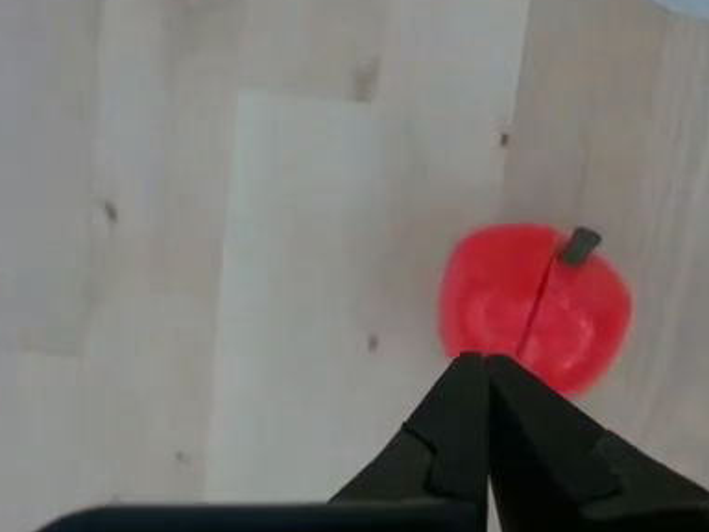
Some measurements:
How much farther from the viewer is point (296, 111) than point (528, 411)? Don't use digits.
thirteen centimetres
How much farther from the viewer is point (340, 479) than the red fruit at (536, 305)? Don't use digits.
six centimetres
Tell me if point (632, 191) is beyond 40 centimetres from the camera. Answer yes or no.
no
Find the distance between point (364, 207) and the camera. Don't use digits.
twenty centimetres
